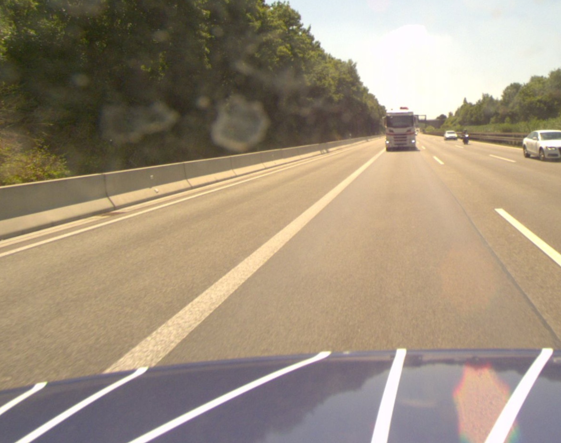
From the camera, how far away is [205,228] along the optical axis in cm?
896

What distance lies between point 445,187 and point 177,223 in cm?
705

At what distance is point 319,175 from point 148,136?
25.1 feet

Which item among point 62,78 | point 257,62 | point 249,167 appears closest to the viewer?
point 62,78

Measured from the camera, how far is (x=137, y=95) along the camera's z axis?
21.1m

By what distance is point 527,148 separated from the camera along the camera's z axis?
782 inches

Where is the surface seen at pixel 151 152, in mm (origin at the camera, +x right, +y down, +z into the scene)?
(-5030, -2991, 19918)

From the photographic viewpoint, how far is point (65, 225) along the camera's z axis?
32.2 ft

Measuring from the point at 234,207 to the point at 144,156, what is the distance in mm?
9212

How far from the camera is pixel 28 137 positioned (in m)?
15.0

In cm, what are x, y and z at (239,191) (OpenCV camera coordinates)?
(-107, -99, 1419)

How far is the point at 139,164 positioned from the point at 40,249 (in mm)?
9884

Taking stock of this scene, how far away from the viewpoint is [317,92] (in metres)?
45.7

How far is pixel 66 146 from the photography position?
16.3 metres

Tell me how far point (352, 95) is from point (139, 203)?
64439 millimetres

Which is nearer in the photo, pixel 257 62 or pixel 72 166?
pixel 72 166

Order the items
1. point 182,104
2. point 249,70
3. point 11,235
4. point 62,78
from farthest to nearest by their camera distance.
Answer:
1. point 249,70
2. point 182,104
3. point 62,78
4. point 11,235

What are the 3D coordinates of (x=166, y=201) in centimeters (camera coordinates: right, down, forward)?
(-284, -66, 1299)

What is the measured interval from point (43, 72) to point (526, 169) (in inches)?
702

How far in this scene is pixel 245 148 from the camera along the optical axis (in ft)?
93.2

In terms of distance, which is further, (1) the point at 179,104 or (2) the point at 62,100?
(1) the point at 179,104

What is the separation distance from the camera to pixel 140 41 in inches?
726

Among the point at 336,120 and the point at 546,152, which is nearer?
the point at 546,152
